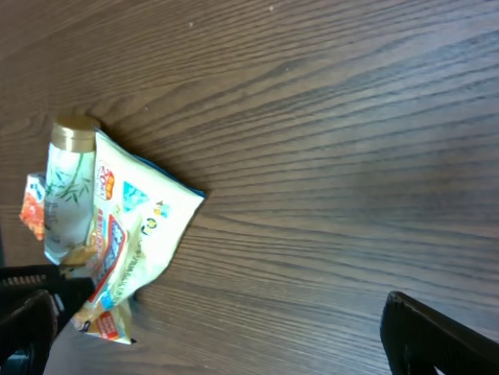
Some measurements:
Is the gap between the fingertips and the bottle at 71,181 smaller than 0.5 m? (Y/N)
Y.
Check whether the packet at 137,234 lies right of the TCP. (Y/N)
N.
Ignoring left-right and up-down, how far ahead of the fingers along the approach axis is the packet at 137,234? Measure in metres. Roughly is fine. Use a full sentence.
In the gripper's forward direction, the gap from the tips to the packet at 137,234 measures 0.20 m.
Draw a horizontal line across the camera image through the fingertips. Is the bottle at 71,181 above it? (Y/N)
Y.
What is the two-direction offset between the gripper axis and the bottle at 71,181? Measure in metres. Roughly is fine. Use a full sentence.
In the gripper frame, pointing the fingers straight at the bottle at 71,181 calls for a shift of 0.16 m to the left and 0.07 m down.
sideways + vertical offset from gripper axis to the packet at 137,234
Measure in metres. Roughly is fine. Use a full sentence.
The sideways and vertical offset from the gripper's axis to the packet at 137,234 is 0.08 m to the left and 0.10 m down.
